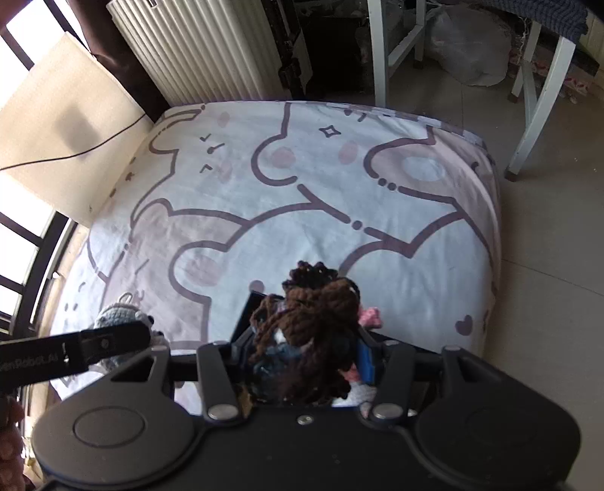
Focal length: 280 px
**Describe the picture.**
A black gripper holds a crocheted toy with dark brown yarn on top over a pale fabric printed with cartoon outlines, with a white radiator and a tiled floor beyond.

**For this image, is the camera closer to the bedsheet seen at [378, 264] or not, when compared with the radiator seen at [211, 49]?**
Yes

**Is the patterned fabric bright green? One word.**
No

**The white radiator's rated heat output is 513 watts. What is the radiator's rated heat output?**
The radiator's rated heat output is 513 watts.

**The dark brown crochet toy seen at [313, 332] — depth, in inches?**
About 4.4 in

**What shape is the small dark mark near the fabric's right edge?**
It is heart-shaped.

